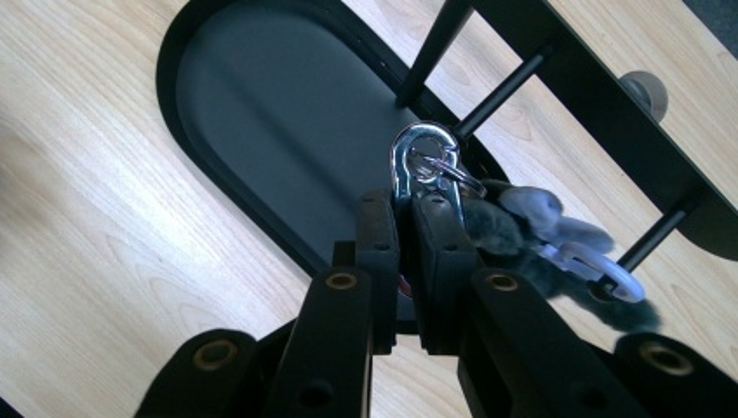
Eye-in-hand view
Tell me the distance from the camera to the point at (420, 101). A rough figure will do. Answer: 29 centimeters
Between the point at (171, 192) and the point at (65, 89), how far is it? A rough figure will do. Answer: 11 centimeters
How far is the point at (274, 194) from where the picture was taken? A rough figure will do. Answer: 29 centimeters
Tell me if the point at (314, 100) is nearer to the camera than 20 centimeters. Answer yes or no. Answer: no
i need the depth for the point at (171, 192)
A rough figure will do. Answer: 29 centimeters
